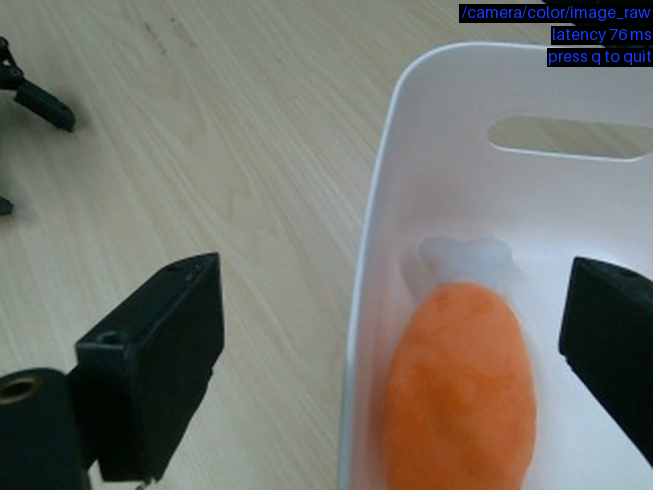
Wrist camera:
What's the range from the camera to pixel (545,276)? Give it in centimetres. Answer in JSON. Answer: {"estimate_cm": 28.0}
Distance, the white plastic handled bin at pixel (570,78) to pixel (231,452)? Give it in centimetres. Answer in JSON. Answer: {"estimate_cm": 25.2}
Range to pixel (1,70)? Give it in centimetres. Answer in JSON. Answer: {"estimate_cm": 32.7}
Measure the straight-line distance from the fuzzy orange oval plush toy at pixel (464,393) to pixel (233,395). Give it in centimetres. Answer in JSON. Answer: {"estimate_cm": 13.2}
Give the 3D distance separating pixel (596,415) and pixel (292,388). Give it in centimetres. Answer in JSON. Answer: {"estimate_cm": 17.4}
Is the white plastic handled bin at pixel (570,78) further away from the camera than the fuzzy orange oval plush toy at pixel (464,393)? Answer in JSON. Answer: {"estimate": false}
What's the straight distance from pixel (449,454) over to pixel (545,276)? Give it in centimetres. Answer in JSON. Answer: {"estimate_cm": 13.2}
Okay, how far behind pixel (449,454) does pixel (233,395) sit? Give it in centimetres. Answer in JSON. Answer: {"estimate_cm": 4.6}
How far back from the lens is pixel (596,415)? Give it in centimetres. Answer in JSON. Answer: {"estimate_cm": 24.2}
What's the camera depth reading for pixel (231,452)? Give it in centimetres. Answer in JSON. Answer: {"estimate_cm": 24.9}
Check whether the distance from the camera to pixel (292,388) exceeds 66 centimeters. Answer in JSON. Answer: {"estimate": false}
